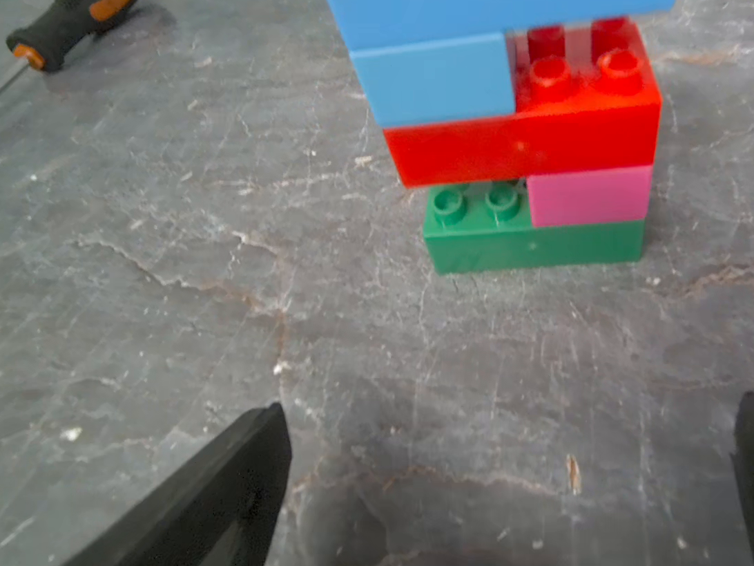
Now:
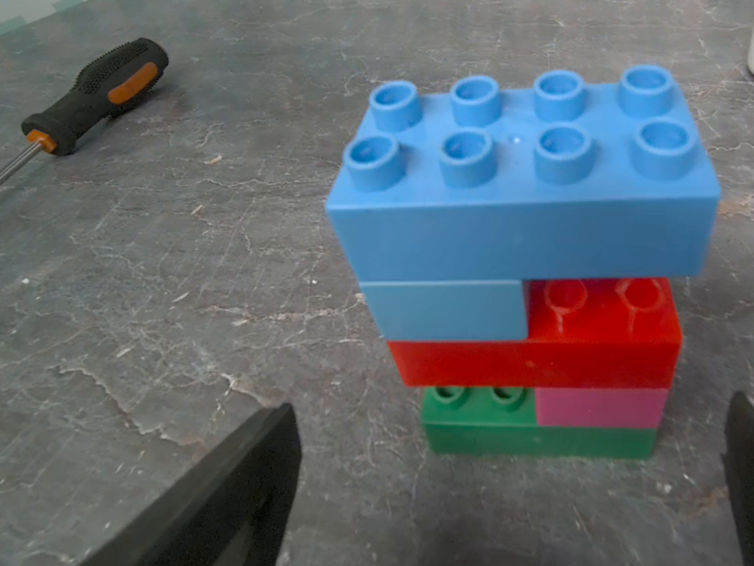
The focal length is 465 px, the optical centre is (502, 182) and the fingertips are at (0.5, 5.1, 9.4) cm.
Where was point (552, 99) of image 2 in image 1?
out of view
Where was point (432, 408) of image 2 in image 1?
[433, 223]
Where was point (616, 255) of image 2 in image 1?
out of view
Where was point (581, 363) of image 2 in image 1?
[568, 140]
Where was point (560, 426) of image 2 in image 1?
[553, 226]
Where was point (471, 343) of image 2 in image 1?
[463, 124]
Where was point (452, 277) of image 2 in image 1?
[438, 35]
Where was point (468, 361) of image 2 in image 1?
[461, 148]
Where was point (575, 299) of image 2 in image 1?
[558, 73]
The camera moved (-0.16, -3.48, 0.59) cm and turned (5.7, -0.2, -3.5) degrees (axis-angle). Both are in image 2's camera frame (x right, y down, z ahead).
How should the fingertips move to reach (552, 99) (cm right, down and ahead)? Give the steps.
In image 1: out of view, so can't triangulate
Estimated depth ≈ 8.4 cm
Right of the camera = (x - centre x) · depth / focal length = (552 - 502) · 8.4 / 465 = 0.9 cm
Down from the camera = (y - centre y) · depth / focal length = (99 - 182) · 8.4 / 465 = -1.5 cm
Offset = (right, down, depth) - fingertips = (0.9, -1.5, 8.4) - (0.5, 5.1, 9.4) = (0.4, -6.6, -1.0) cm
Is that point where the fingertips would close? no
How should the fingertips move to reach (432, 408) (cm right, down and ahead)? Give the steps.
In image 1: (433, 223)
Lens distortion: small, but non-square pixels can throw off triangulation
Estimated depth ≈ 12.9 cm
Right of the camera ≈ -2.0 cm
Down from the camera ≈ 5.9 cm
Offset = (right, down, depth) - fingertips = (-2.0, 5.9, 12.9) - (0.5, 5.1, 9.4) = (-2.5, 0.8, 3.5) cm
Is that point where the fingertips would close? no
